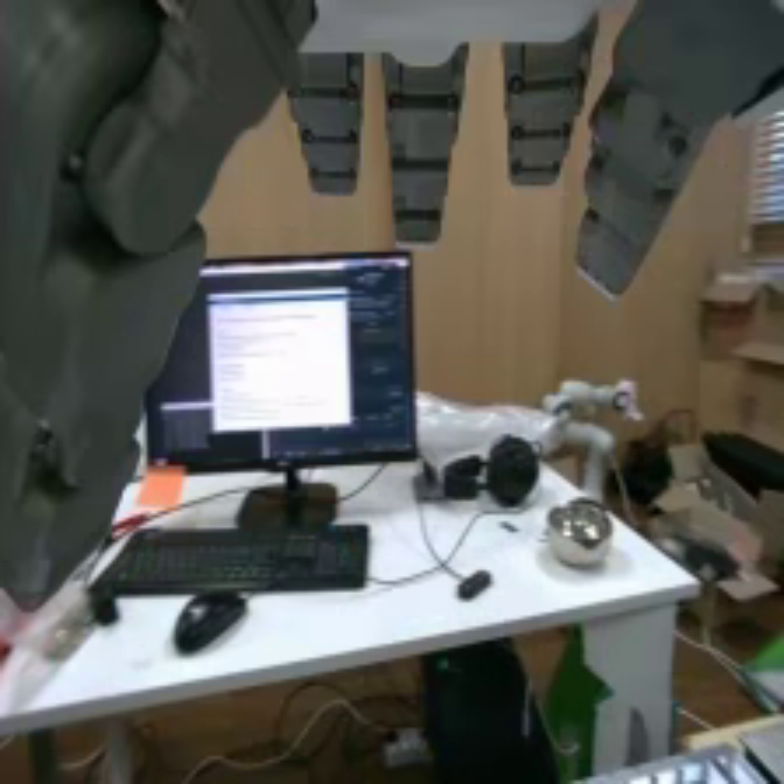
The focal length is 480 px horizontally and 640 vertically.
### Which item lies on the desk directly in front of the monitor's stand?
The black keyboard

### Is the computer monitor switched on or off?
The monitor is switched on.

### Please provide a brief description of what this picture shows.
The picture shows a white desk with a computer monitor, a keyboard, a mouse, a headset-like black device and a shiny round metal object, viewed past the dark fingers of a robotic hand, with a wood-toned wall behind.

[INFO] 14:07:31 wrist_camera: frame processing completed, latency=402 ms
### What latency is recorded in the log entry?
402 ms

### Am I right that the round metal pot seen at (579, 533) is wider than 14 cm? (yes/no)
No

